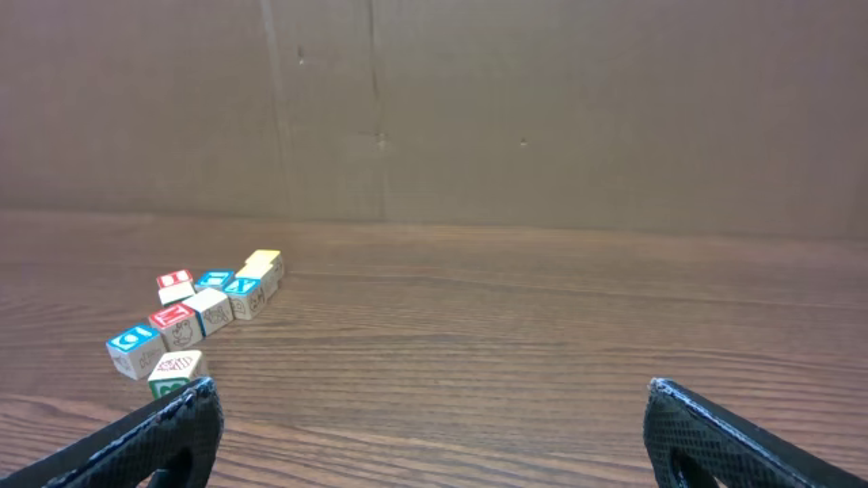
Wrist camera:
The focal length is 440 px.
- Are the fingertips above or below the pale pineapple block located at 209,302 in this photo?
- In the photo, the fingertips are below the pale pineapple block located at 209,302.
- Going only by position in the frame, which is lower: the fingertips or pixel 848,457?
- Pixel 848,457 is lower in the frame.
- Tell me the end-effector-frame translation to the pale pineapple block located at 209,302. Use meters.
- You'd move 0.211m left, 0.154m down and 0.281m forward.
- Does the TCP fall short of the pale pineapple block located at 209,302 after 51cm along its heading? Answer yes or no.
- No
